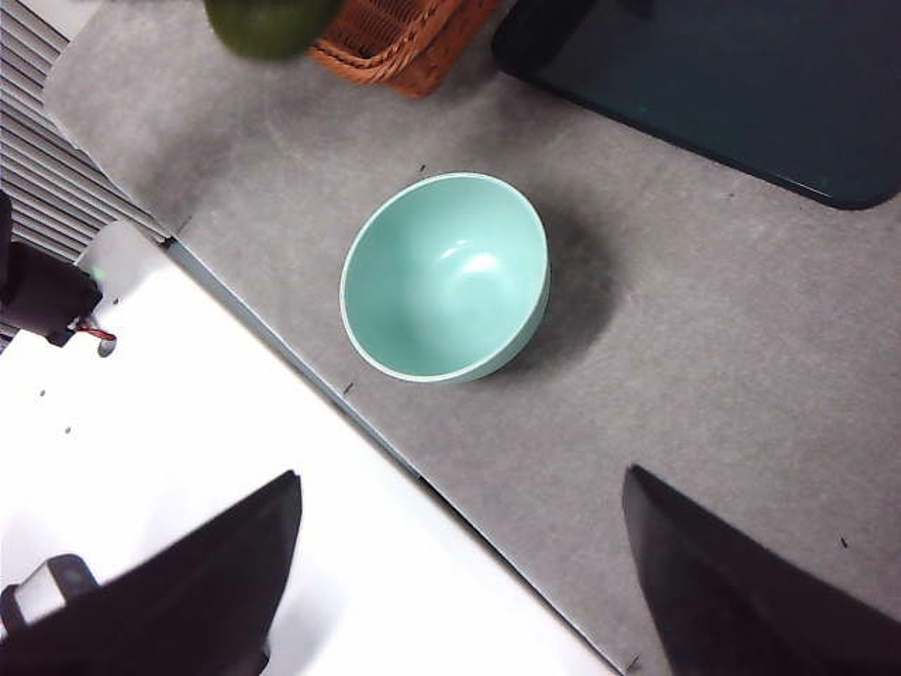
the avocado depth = 0.227 m
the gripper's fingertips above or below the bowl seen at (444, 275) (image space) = below
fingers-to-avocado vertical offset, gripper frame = 0.093 m up
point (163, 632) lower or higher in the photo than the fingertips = lower
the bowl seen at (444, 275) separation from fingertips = 0.276 m
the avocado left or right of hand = left
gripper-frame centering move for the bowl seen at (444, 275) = 0.011 m left / 0.034 m down
